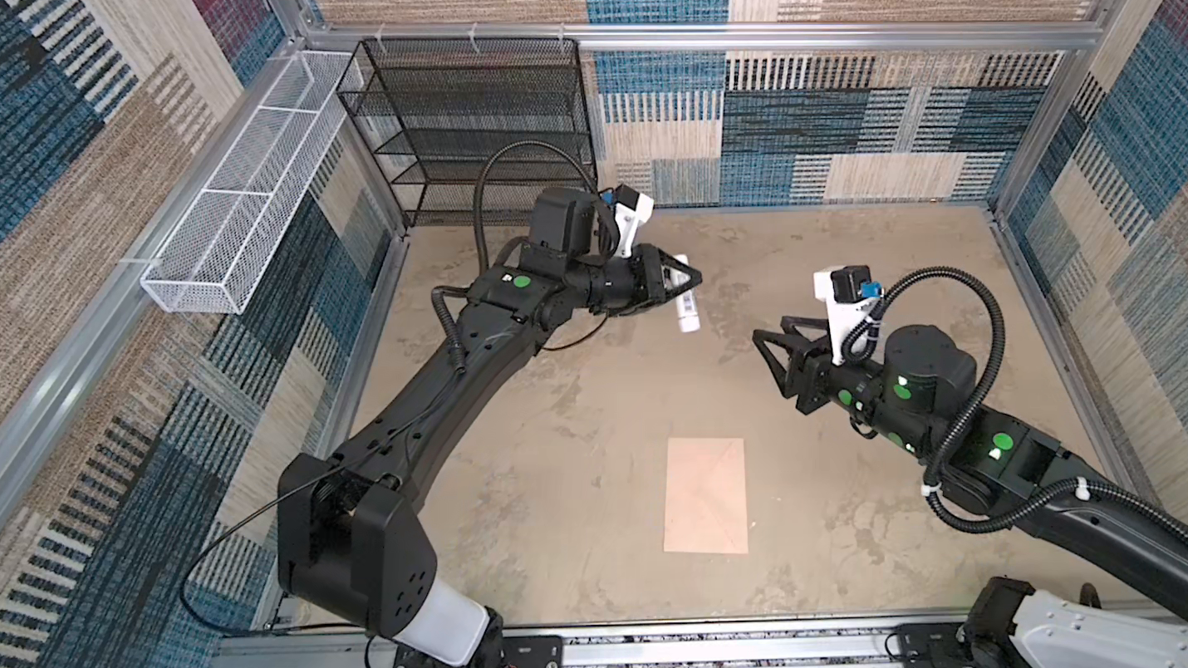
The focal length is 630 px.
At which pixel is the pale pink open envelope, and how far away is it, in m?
(705, 500), 0.882 m
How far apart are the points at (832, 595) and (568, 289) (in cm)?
53.3
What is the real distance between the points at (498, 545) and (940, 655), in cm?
56.7
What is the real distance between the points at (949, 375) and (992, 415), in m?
0.088
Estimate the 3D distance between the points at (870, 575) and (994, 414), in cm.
37.8
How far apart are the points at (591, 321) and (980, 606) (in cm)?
67.2
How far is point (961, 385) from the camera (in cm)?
49.6
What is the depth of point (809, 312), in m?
1.078
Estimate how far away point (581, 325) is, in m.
1.064
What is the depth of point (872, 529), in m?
0.853
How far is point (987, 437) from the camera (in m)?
0.526
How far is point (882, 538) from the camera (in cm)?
84.1
